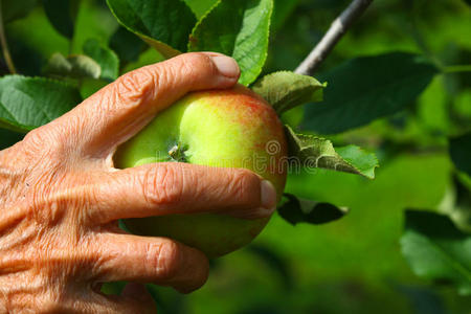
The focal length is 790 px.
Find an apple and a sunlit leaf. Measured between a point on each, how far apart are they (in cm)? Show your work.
Apple: pixel (210, 146), depth: about 31.3 cm
Sunlit leaf: pixel (330, 155), depth: about 30.4 cm
Offset in the image plane: about 4.7 cm
Depth offset = 31.3 - 30.4 = 0.9 cm
Distance = sqrt(offset in the image plane^2 + depth offset^2) = sqrt(4.7^2 + 0.9^2) = 4.8 cm
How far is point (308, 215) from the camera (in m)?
0.359
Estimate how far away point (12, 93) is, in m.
0.357
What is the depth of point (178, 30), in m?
0.344
